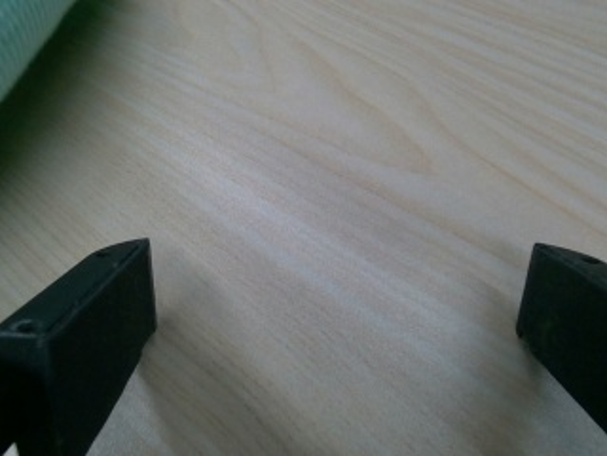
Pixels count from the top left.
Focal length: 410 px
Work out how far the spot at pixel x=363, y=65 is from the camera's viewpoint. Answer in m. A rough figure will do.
0.14 meters
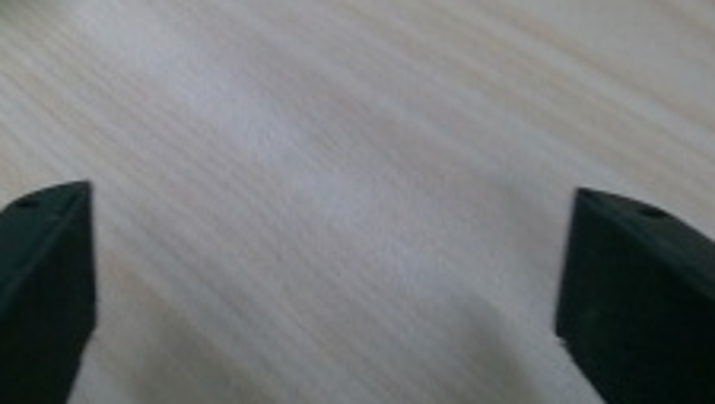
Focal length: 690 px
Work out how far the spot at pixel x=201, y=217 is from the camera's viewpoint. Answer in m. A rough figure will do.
0.12 meters
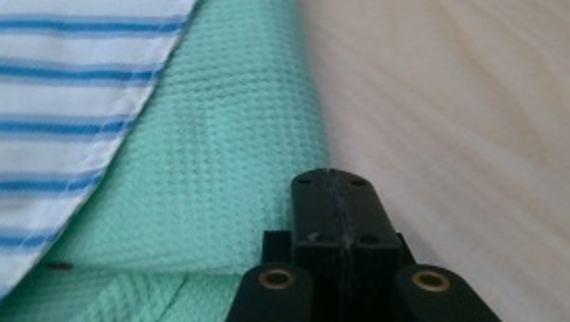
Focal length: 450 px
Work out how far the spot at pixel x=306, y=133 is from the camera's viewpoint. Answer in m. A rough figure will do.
0.10 meters
